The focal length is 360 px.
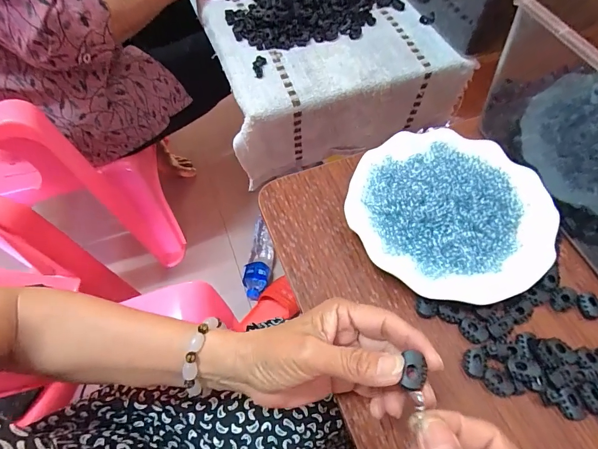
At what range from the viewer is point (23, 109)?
1.590 ft

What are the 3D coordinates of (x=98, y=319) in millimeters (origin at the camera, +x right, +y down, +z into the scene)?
(-164, 78, 294)

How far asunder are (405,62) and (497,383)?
0.421 meters

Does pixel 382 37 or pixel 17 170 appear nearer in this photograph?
pixel 382 37

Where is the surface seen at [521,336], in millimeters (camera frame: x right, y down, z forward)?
(181, 91, 293)

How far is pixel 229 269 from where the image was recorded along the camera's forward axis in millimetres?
929

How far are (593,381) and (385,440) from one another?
0.544ft

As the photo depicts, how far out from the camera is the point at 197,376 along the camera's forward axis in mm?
269

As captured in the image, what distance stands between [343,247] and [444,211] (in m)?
0.096

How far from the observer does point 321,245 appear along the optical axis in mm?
348

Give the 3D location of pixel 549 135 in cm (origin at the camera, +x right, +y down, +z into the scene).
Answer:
(24.4, -8.7, 35.1)

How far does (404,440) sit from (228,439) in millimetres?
181

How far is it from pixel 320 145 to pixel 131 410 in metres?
0.419

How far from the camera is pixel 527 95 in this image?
0.373 m

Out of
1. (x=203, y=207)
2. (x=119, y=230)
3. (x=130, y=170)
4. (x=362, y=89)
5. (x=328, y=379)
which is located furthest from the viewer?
(x=203, y=207)

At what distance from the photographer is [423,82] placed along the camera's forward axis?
0.527m

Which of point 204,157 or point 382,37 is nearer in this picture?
point 382,37

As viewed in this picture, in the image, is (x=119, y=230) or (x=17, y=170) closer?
(x=17, y=170)

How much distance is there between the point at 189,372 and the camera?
0.264 m

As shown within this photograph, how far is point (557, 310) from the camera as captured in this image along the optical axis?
31.0 centimetres

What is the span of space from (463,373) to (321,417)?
0.162 meters

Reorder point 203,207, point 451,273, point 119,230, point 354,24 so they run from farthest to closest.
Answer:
point 203,207, point 119,230, point 354,24, point 451,273

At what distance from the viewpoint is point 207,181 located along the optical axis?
1039 millimetres
